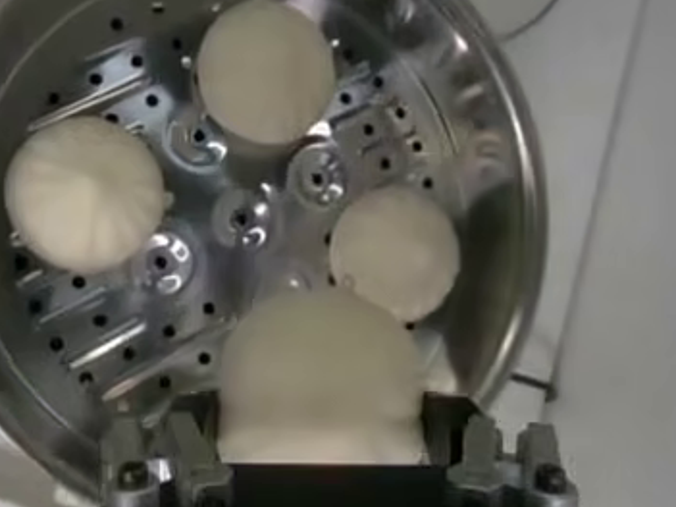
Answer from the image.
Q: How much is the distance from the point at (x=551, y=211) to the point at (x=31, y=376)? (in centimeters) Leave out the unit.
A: 46.7
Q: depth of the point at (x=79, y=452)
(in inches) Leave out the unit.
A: 11.4
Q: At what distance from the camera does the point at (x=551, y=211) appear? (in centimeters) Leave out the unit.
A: 59.7
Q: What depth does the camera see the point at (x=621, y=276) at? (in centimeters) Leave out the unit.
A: 61.5
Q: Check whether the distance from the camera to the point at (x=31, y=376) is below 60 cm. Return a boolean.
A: true
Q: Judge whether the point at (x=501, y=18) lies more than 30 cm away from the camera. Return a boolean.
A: true
